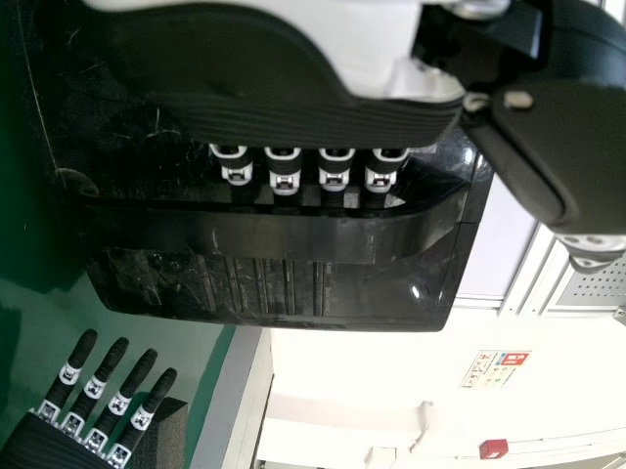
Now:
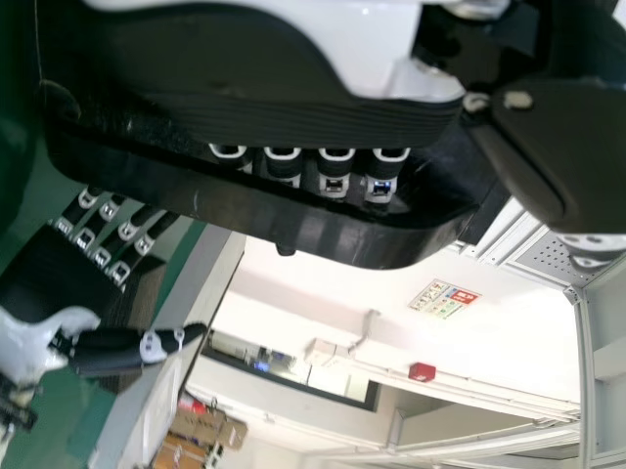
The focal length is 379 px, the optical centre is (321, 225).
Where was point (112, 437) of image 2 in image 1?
out of view
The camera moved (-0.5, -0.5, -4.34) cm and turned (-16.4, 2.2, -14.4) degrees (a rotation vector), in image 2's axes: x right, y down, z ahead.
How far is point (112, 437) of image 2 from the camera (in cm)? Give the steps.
Same point in image 1: out of view, so can't triangulate
Depth ≈ 46.3 cm
